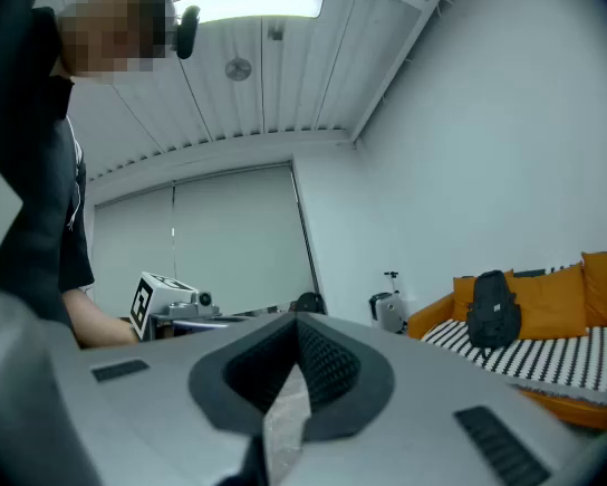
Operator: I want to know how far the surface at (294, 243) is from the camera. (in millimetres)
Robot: Around 2099 mm
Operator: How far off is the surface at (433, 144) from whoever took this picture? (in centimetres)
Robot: Around 120.4 cm
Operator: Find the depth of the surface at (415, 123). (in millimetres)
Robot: Around 1295 mm
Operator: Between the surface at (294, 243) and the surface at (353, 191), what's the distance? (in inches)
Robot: Around 39.9 in
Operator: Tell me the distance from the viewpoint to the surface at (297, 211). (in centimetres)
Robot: Around 216.0 cm
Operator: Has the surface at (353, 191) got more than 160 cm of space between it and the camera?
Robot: Yes
